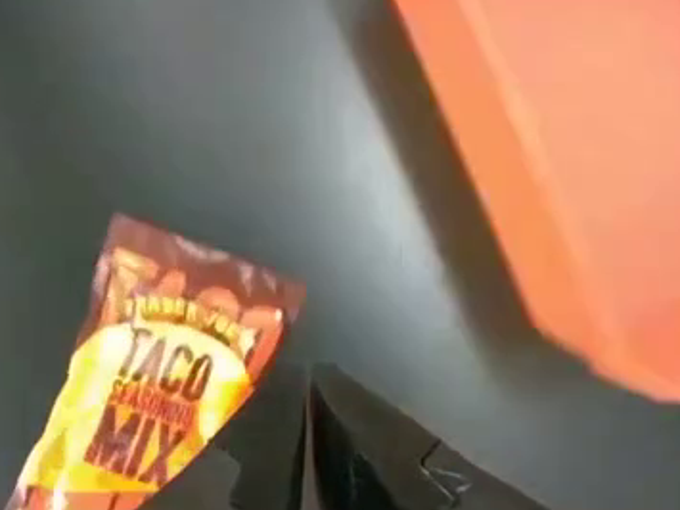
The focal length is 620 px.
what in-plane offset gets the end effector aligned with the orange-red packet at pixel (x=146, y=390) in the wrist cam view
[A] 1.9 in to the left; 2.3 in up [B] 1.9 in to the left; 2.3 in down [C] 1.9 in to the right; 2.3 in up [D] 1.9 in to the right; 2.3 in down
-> [B]
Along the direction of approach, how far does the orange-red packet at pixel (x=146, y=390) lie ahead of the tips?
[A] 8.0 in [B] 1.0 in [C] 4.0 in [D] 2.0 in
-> [C]
